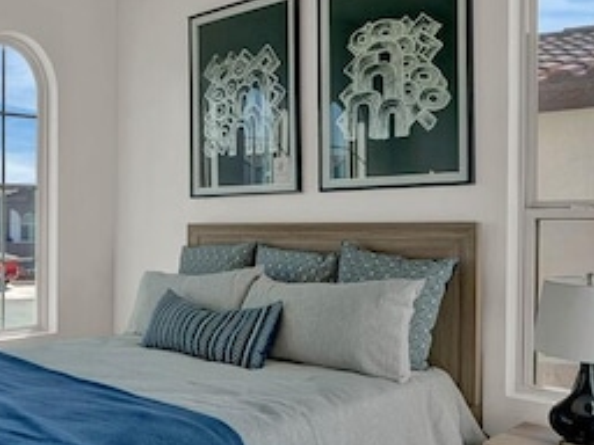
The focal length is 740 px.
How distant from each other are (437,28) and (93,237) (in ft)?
7.63

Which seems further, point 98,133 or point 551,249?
point 98,133

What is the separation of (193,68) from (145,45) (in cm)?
48

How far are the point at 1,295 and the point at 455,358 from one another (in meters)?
2.48

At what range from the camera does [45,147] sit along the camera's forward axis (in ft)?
14.2

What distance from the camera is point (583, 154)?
314 centimetres

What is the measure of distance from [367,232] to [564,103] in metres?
0.92

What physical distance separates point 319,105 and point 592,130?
3.88ft

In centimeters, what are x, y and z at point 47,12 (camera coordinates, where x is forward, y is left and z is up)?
(419, 147, 125)

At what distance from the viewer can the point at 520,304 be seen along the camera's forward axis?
3.22 m

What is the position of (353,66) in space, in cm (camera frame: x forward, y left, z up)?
(361, -24, 73)

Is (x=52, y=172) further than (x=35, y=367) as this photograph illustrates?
Yes

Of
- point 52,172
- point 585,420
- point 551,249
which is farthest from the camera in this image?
point 52,172

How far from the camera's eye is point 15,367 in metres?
2.70

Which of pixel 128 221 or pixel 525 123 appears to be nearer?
pixel 525 123

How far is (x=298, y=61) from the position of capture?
150 inches

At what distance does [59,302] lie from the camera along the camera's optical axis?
4273 millimetres

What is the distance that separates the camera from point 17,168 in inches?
164

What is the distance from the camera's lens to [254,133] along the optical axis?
397cm

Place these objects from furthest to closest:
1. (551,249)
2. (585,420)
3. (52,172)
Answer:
(52,172)
(551,249)
(585,420)

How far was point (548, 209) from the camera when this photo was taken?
3188 millimetres

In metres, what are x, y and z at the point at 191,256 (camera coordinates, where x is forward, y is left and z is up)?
(3.94, 0.57, -0.18)

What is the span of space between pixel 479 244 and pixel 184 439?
1.68 m
